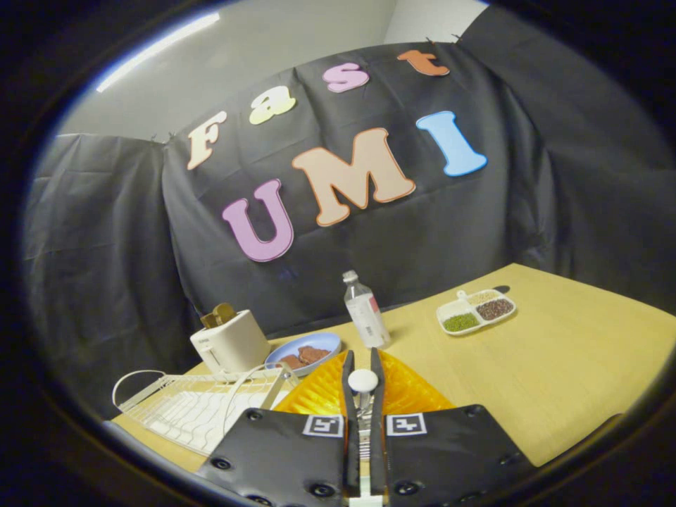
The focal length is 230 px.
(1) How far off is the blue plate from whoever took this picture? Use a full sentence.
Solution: The distance from the camera to the blue plate is 57.0 cm.
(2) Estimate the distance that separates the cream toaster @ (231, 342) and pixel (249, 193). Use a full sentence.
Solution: Between the cream toaster @ (231, 342) and pixel (249, 193), the distance is 65.1 cm.
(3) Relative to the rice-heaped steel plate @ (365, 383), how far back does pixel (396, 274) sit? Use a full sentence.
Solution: The camera can't see the rice-heaped steel plate from here.
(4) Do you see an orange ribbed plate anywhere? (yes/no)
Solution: Yes
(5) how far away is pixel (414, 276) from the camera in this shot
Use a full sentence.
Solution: In this image, the depth of pixel (414, 276) is roughly 73.7 cm.
